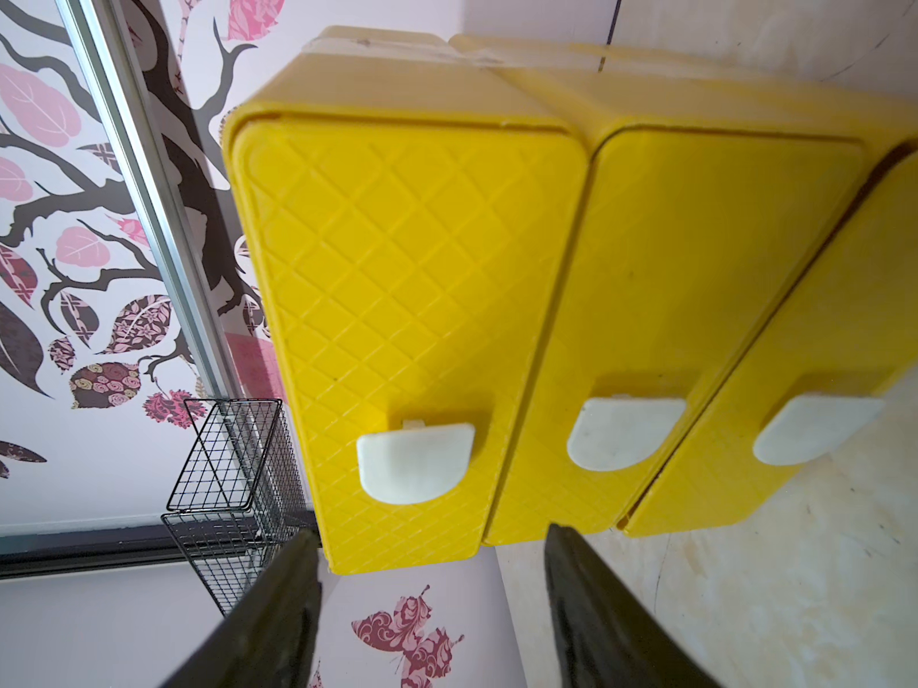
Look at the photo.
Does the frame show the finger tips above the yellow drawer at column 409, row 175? no
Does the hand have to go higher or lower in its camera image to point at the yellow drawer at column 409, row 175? up
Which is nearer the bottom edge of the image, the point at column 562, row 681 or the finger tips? the point at column 562, row 681
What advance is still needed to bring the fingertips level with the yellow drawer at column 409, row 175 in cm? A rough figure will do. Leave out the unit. 2
